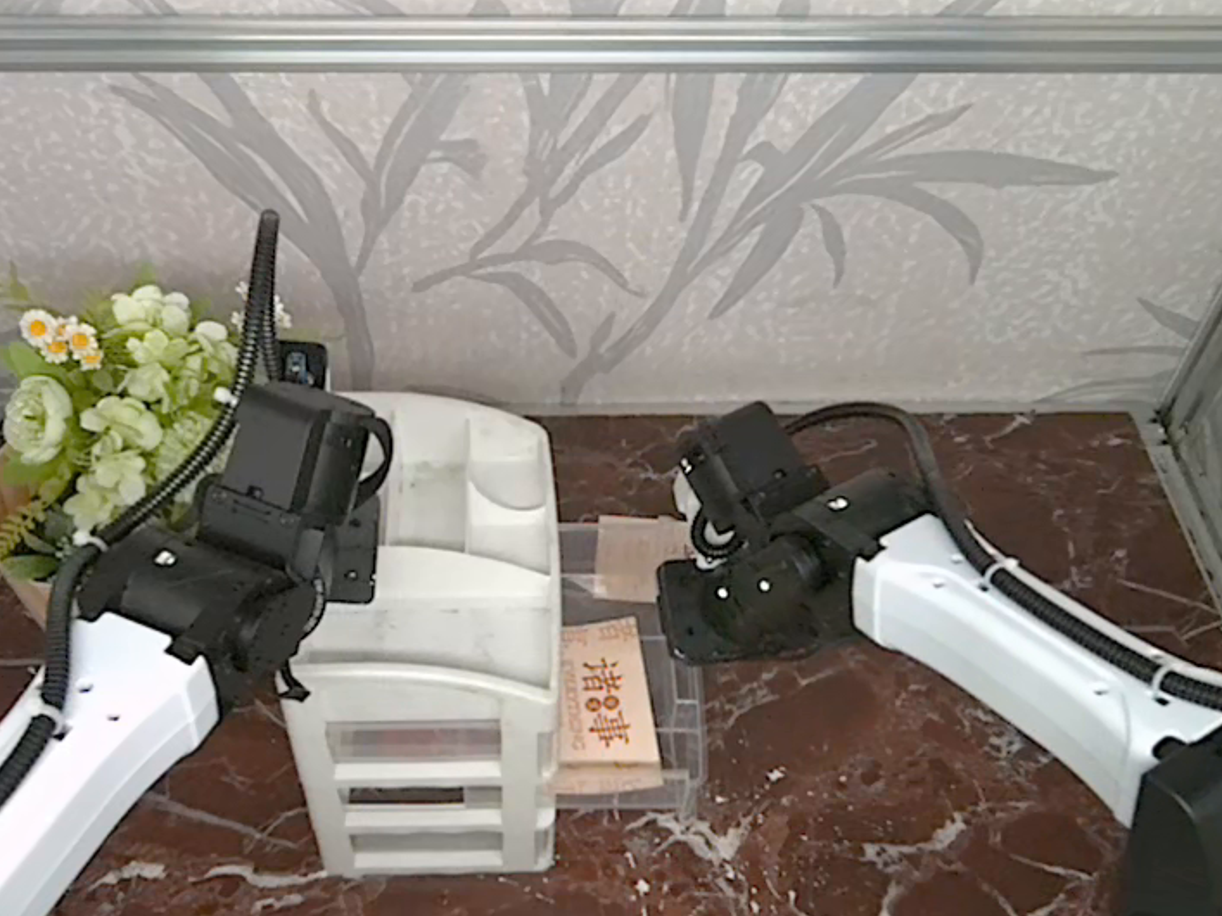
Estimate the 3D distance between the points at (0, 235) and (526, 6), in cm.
50.3
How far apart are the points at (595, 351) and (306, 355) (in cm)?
56.4
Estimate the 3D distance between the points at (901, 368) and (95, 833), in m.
0.958
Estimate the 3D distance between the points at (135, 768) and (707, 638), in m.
0.413
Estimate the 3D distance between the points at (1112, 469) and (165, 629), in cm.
97.6
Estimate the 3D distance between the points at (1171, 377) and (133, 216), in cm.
98.8
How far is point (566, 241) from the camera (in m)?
1.127
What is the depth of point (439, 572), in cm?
81.3
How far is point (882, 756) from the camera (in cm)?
99.5
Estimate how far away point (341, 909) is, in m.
0.919
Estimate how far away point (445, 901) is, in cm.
92.0
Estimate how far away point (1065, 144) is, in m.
1.059
